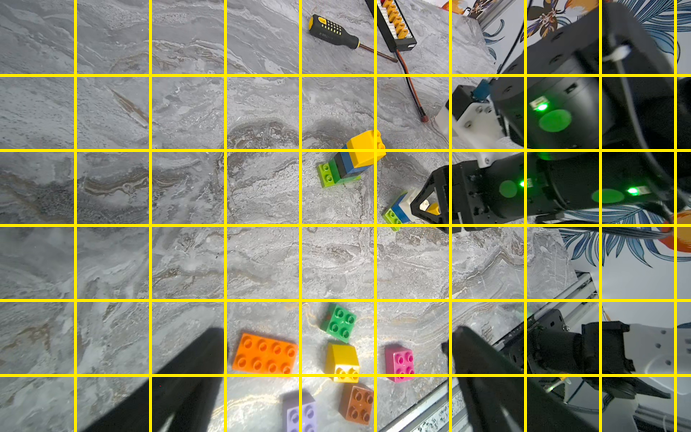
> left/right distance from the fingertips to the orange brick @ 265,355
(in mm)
left 79
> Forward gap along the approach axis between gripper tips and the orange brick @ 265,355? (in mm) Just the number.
100
